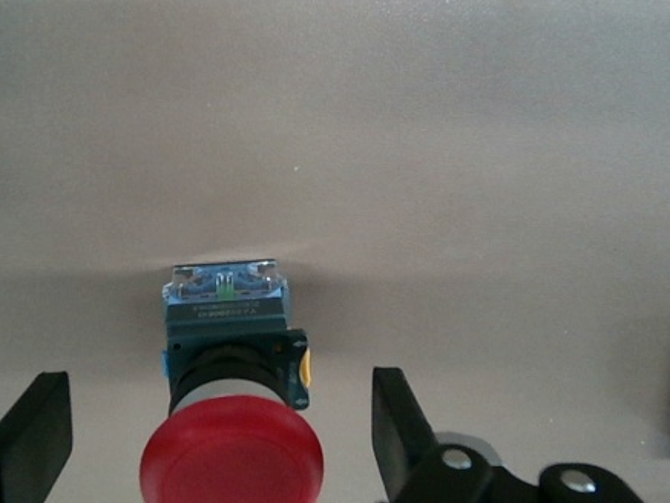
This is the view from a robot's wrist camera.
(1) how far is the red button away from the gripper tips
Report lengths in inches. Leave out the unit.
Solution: 1.8
